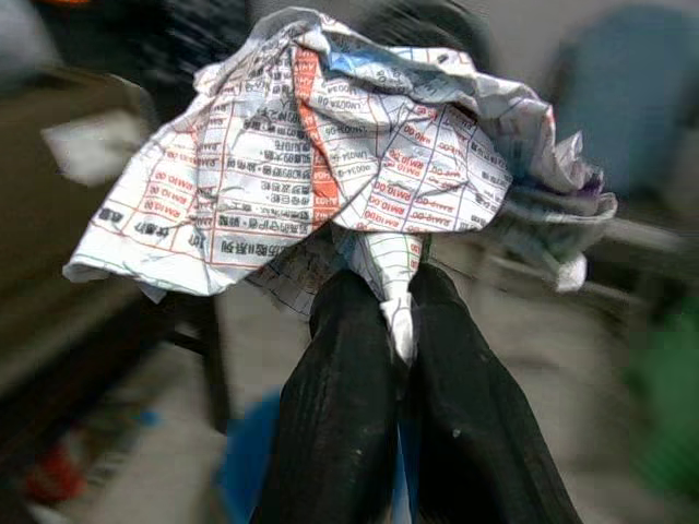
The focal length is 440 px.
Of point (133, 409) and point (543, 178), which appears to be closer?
point (543, 178)

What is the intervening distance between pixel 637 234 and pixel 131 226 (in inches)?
43.80

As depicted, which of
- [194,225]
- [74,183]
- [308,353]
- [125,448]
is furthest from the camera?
[125,448]

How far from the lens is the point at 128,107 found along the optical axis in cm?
48.0

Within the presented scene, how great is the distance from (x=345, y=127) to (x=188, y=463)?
92.8cm

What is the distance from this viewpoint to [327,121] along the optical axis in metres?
0.10

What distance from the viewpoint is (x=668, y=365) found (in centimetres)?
93.4

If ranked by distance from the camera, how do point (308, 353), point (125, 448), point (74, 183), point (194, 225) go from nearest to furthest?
point (308, 353)
point (194, 225)
point (74, 183)
point (125, 448)

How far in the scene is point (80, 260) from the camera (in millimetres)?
88

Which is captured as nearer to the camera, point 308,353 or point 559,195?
point 308,353

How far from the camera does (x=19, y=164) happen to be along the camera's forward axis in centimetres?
38.8

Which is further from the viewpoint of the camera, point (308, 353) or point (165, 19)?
point (165, 19)

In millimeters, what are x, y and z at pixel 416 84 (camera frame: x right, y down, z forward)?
(15, -38, 98)

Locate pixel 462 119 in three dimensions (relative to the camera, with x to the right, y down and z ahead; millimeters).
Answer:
(26, -31, 100)

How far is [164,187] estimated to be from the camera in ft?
0.33

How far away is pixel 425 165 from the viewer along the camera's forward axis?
3.73 inches

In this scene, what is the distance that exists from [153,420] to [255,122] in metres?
0.97

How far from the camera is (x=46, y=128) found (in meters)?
0.41

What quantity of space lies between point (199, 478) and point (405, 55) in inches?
36.41

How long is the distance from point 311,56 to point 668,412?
3.492ft

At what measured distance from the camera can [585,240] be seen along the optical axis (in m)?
0.10

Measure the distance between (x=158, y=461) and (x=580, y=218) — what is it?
958 mm

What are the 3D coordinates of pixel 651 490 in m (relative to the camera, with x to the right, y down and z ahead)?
(0.596, 0.457, 0.875)
